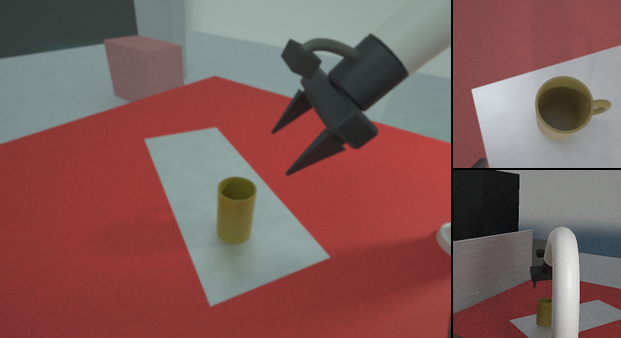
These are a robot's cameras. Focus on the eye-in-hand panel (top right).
What's the fingertip-to-target distance if the target is the mug at (566, 107)?
(A) 16.0 inches
(B) 1.8 inches
(C) 7.8 inches
(D) 3.8 inches
Answer:
C
